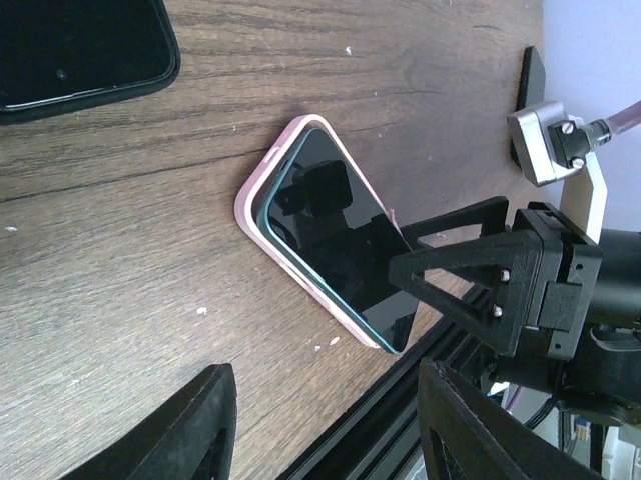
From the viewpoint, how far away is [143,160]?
155 millimetres

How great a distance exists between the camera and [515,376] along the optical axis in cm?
40.4

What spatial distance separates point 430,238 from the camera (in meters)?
0.331

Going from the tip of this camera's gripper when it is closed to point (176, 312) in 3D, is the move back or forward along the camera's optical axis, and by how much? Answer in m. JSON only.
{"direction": "forward", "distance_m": 0.075}

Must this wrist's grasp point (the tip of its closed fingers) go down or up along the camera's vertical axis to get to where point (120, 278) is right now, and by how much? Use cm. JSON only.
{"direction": "up", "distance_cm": 2.1}

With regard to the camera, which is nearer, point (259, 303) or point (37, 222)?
point (37, 222)

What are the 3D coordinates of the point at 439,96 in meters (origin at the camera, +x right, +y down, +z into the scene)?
(0.096, -0.124, 0.328)

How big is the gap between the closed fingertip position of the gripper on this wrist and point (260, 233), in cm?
10.3

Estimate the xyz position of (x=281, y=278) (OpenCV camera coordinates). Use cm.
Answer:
(-2.3, 1.9, 21.3)

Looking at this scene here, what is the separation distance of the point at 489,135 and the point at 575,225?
0.226 m

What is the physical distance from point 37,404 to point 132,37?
134 millimetres

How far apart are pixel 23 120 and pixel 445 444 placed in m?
0.148

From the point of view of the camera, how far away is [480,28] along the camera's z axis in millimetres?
380

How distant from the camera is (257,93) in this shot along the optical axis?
193 mm

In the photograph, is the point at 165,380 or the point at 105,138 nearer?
the point at 105,138

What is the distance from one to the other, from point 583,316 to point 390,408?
0.552 feet

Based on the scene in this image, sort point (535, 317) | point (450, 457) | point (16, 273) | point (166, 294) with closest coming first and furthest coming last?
point (450, 457)
point (16, 273)
point (166, 294)
point (535, 317)

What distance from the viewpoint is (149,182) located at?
0.517 ft

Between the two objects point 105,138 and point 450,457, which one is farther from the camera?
point 105,138

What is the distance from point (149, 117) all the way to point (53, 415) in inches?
4.56

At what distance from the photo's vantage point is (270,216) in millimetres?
186

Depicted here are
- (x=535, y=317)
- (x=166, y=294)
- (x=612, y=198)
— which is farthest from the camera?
(x=612, y=198)

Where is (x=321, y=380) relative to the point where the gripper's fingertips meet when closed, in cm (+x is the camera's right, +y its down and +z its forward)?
(-0.3, 5.0, 14.7)

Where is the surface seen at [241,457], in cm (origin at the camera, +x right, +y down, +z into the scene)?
(-4.3, 11.0, 20.1)

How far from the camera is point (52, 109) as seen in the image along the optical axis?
0.125 metres

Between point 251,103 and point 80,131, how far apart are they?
3.10 inches

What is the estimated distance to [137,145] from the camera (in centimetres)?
15.3
